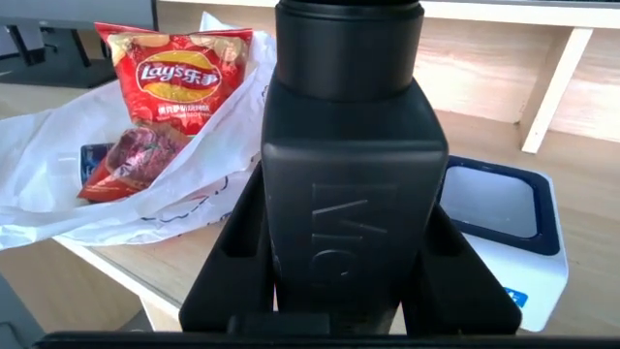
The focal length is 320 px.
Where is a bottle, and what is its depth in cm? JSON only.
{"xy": [356, 144], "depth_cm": 6.1}
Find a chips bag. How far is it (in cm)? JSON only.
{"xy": [179, 71], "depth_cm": 33.1}
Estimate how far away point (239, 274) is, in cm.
7.5
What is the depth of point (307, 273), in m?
0.08
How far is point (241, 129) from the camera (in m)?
0.32
